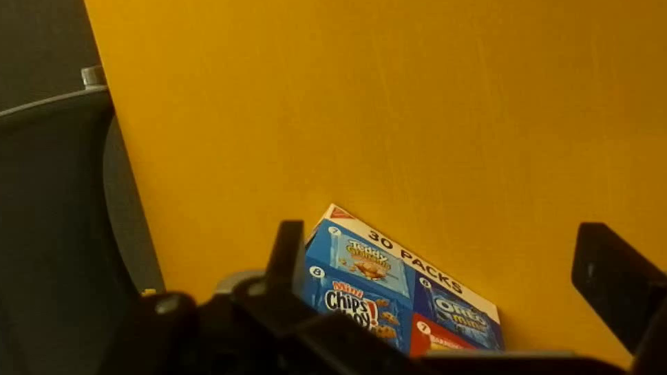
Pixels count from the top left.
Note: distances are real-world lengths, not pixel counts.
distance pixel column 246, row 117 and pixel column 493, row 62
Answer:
roughly 28.9 centimeters
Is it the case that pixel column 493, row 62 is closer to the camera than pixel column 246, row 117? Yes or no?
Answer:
yes
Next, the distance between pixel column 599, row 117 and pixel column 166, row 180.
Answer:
roughly 52.0 centimeters
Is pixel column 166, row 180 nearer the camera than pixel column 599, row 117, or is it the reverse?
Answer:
pixel column 599, row 117
